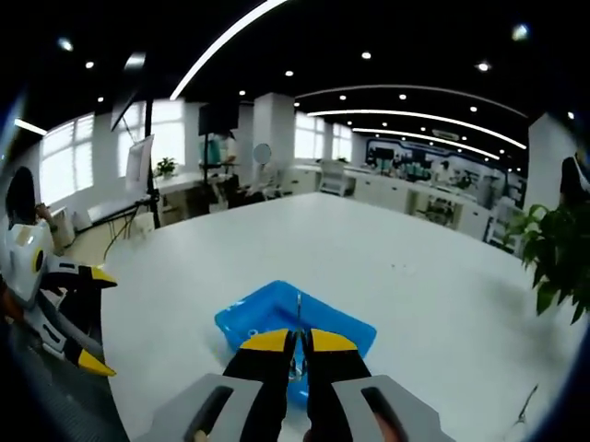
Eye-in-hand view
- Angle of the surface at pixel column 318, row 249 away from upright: 90°
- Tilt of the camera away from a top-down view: 70°
